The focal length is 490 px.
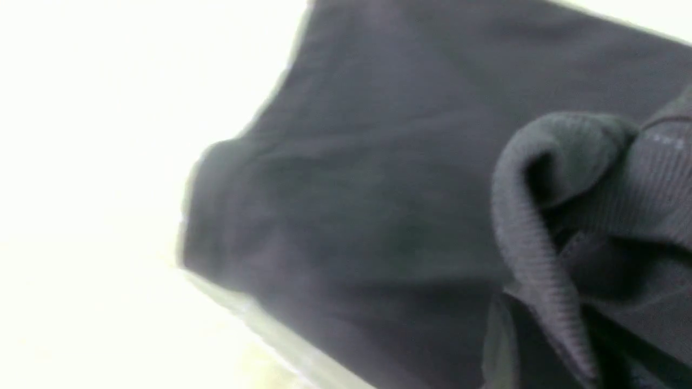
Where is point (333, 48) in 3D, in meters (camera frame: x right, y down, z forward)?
(-0.014, -0.095, 0.300)

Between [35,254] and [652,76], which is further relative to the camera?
[35,254]

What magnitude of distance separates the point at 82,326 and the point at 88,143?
0.413 feet

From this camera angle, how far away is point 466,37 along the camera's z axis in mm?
271

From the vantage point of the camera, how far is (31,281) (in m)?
0.350

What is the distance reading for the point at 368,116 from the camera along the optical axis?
297mm

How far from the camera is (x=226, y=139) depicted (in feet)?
1.005

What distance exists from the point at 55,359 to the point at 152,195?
0.133 meters

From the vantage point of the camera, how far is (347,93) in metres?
0.300

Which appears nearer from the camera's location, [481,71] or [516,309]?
[516,309]

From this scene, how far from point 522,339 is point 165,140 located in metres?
0.293

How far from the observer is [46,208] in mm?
353

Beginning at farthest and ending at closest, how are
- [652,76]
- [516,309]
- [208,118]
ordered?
1. [208,118]
2. [652,76]
3. [516,309]

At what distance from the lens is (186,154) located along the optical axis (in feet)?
1.055

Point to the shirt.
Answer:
(546, 243)

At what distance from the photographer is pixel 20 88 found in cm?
37.0

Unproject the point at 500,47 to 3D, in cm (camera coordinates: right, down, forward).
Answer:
(7.8, -8.5, 26.6)
